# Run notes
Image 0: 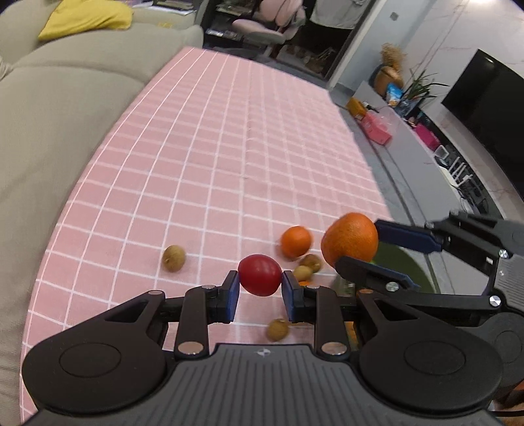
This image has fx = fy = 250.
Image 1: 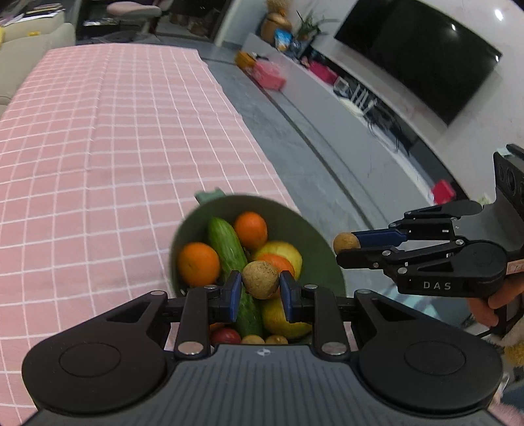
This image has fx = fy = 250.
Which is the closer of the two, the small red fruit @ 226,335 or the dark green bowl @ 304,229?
small red fruit
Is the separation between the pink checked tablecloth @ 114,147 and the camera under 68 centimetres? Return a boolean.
True
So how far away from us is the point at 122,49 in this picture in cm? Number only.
58.2
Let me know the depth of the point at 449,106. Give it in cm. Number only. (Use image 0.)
137.8
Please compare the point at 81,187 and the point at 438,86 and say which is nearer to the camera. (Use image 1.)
point at 81,187
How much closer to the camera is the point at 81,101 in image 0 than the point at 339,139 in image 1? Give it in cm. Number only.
120.2
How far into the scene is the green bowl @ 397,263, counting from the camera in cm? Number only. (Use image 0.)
31.3
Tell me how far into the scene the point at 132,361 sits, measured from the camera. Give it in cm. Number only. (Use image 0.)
4.9
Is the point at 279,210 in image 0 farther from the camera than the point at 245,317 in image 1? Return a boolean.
True
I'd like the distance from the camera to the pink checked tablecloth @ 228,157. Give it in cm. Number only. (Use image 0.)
41.0
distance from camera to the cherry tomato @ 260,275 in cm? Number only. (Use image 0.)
14.4
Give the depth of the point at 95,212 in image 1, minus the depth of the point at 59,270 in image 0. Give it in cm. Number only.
6.6
